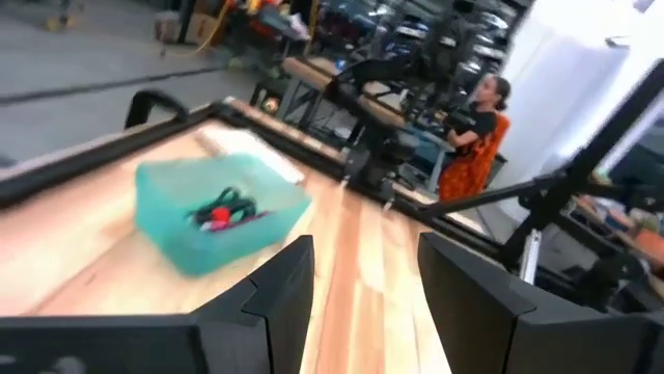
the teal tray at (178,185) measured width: 197mm
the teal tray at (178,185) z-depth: 400mm
